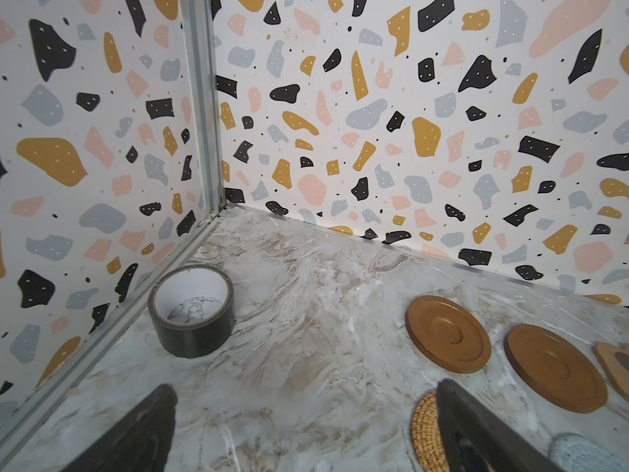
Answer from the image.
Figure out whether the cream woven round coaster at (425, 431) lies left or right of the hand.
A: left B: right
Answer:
B: right
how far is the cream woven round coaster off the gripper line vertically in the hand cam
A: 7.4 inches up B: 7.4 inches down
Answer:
B: 7.4 inches down
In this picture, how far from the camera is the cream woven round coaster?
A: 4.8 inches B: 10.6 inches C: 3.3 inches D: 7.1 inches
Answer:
B: 10.6 inches
